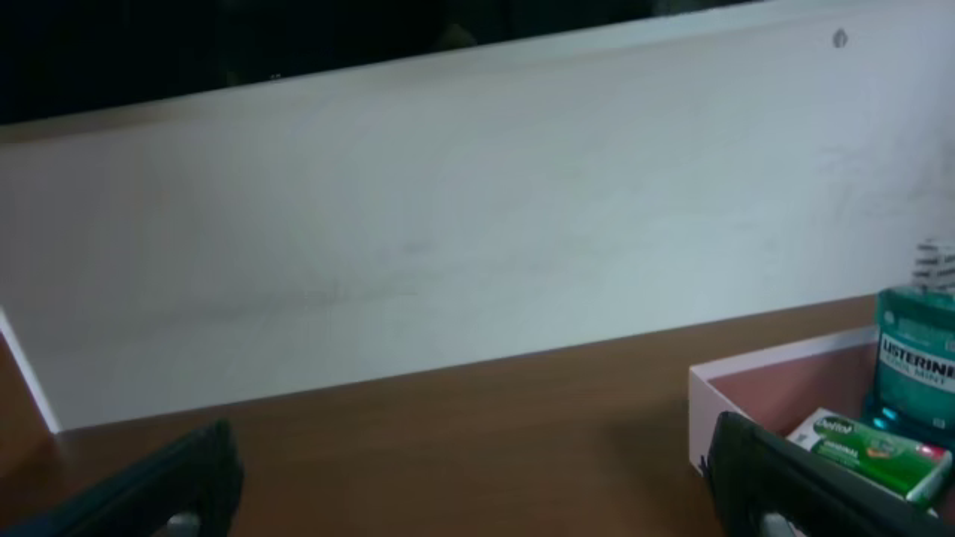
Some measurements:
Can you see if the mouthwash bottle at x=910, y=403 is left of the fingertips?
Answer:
nope
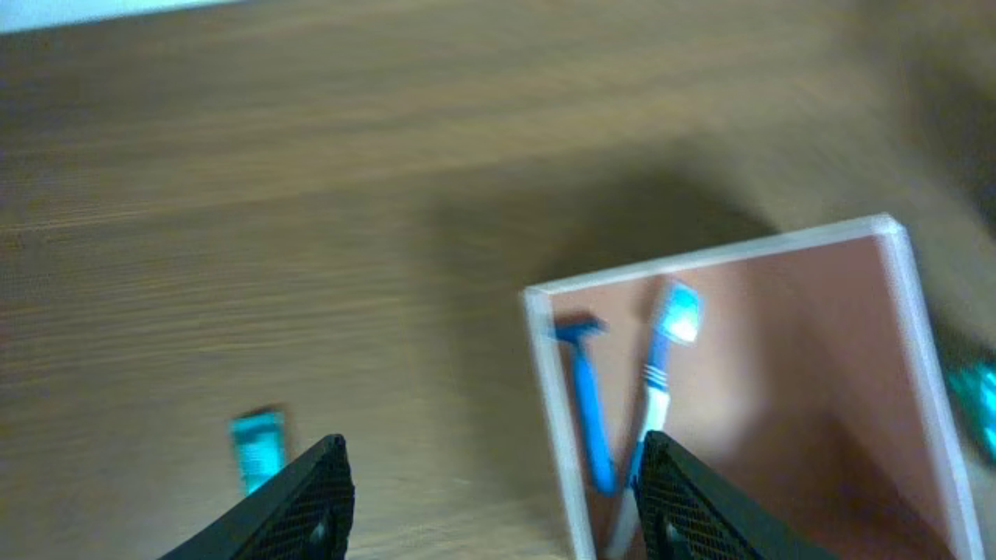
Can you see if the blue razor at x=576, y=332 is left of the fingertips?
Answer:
nope
